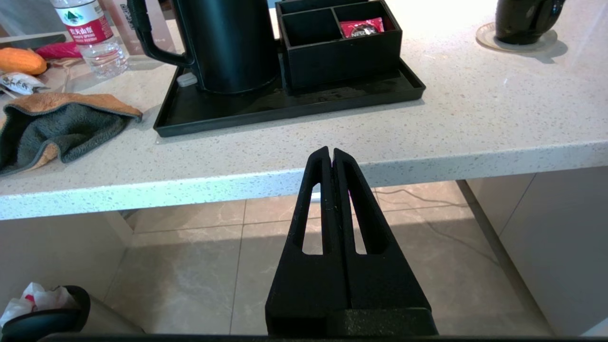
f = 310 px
> what is distance of pixel (179, 295) to the camera
(Unit: mm)
1170 mm
> What's the range from the camera to pixel (402, 214) (mm)?
1309 mm
> How far do you reckon pixel (61, 173) is from pixel (45, 124) (mm)?
77 mm
> Pixel (45, 124) or pixel (151, 94), farther from camera?
pixel (151, 94)
> depth from camera for pixel (441, 156)
(Unit: mm)
333 mm
> Range to pixel (88, 301) (mm)?
847 mm
